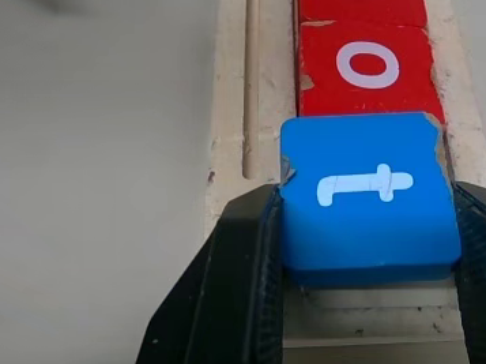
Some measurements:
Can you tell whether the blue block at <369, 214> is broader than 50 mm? No
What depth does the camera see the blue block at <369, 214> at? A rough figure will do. 89 mm
